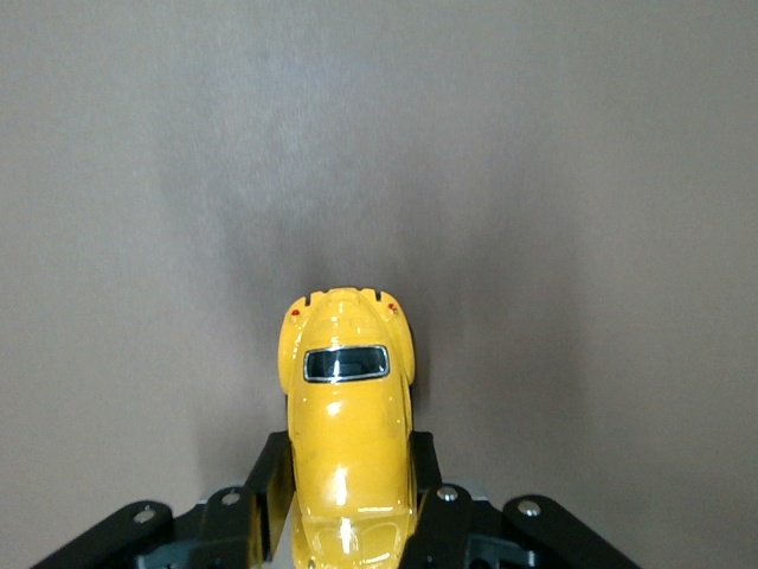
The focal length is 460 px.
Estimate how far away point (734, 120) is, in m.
0.172
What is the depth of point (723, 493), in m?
0.188
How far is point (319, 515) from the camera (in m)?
0.133
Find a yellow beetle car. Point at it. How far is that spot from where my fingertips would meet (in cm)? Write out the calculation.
Where the fingertips would meet: pixel (351, 453), depth ≈ 16.4 cm
Yellow beetle car: pixel (346, 344), depth ≈ 14.2 cm
Ahead = object depth - fingertip depth = 14.2 - 16.4 = -2.2 cm
Right of the fingertips ≈ 0.0 cm
Down from the fingertips ≈ -4.2 cm
Straight-line distance = √(ahead² + right² + down²) = √((-2.2)² + 0.0² + (-4.2)²) = 4.7 cm
